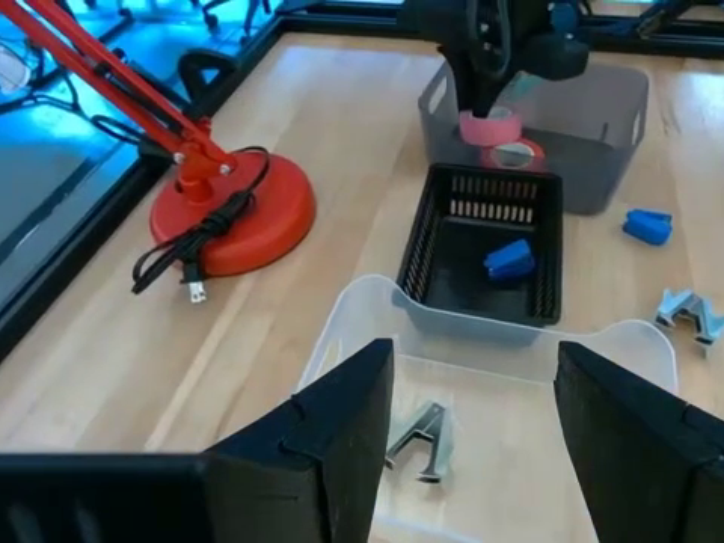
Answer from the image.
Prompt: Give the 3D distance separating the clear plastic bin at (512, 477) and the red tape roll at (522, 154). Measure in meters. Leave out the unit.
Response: 0.286

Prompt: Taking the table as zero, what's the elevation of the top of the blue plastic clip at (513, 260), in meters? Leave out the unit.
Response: 0.027

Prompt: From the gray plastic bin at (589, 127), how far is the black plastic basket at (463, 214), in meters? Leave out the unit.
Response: 0.201

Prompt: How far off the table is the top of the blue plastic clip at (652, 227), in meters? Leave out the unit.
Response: 0.019

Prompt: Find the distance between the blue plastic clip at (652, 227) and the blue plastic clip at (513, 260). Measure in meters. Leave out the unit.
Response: 0.133

